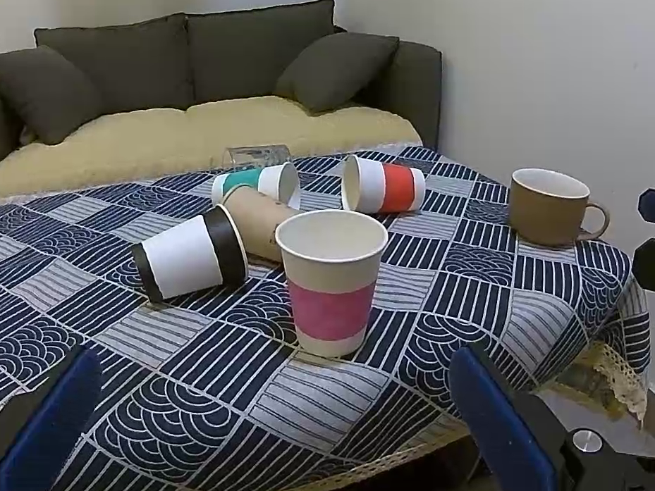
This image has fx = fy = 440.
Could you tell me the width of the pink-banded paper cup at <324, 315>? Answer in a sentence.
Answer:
I'd estimate 6.1cm.
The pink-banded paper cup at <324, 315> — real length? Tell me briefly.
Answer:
Looks like 10.6cm.
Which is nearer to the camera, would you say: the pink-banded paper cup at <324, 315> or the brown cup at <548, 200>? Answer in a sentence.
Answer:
The pink-banded paper cup is closest.
